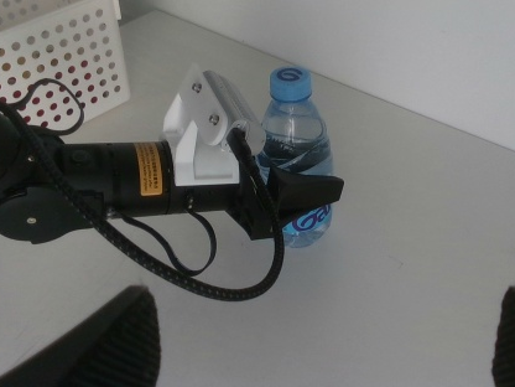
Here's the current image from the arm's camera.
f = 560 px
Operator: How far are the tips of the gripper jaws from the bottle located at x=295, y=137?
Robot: 0.318 m
